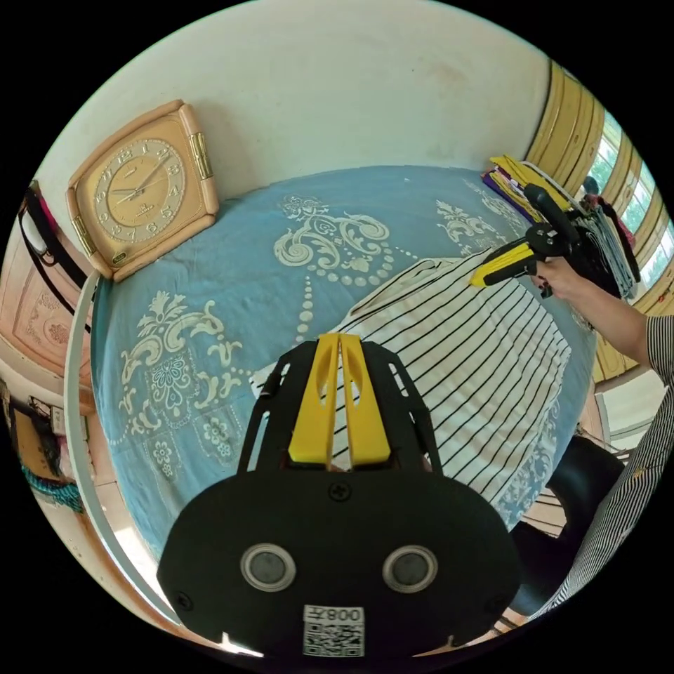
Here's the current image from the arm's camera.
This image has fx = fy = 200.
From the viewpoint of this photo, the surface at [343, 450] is 23 cm away.
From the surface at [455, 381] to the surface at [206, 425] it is 39 cm.
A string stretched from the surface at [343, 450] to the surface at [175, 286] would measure 47 cm.
